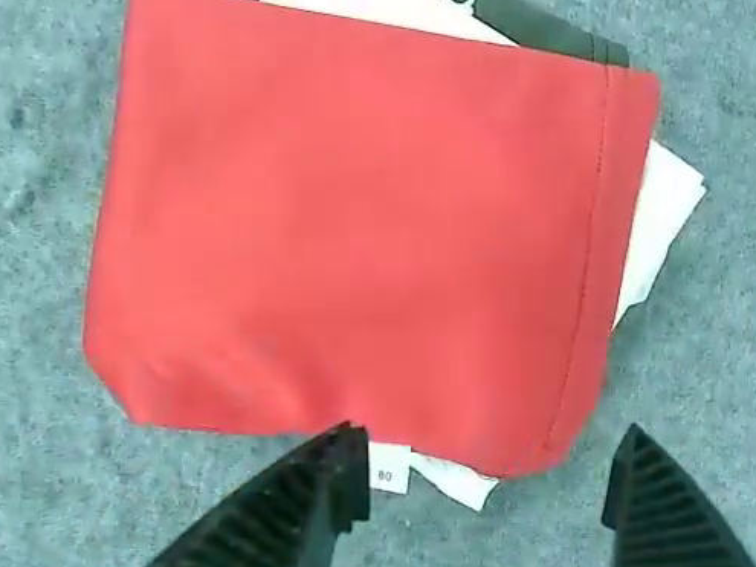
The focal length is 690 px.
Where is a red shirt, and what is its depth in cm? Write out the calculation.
Position in the image: (348, 240)
Edges: (104, 197), (622, 274)
Span in pixels = √((622 - 104)² + (274 - 197)²) = 524 px
True span ≈ 16.5 cm
Distance from the camera = focal length · true span / span in pixels = 690 · 16.5 / 524 = 21.7 cm
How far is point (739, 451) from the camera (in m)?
0.334
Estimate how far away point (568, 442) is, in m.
0.241
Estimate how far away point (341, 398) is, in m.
0.214
